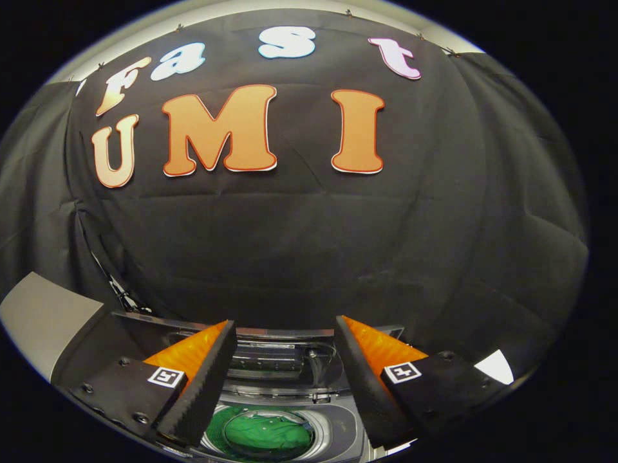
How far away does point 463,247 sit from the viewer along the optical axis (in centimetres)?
69.9

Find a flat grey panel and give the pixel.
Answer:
(46, 318)

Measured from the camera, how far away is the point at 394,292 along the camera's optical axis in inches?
31.48

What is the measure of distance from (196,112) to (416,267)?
1.007 meters

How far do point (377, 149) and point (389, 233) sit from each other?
0.325 meters

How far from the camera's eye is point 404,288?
78.5 cm

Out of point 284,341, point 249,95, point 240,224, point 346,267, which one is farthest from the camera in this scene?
point 346,267

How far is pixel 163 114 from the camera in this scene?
18.89 inches

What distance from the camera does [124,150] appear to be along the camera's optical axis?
511 millimetres

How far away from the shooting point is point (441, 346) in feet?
2.494

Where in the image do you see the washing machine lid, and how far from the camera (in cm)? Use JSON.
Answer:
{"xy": [279, 353], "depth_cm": 19.2}

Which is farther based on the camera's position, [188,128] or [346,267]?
[346,267]

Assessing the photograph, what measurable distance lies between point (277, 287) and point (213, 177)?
20.52 inches

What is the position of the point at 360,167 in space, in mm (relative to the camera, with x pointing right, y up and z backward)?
(162, 227, -616)

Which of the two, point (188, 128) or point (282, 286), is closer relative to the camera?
point (188, 128)

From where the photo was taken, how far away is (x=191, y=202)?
2.094 feet

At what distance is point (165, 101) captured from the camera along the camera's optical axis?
18.11 inches

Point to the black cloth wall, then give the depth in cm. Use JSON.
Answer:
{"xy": [279, 256], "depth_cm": 73.3}

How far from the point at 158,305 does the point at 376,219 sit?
1.215 metres

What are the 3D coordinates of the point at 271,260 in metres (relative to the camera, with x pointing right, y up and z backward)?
(-0.131, -0.120, -0.739)
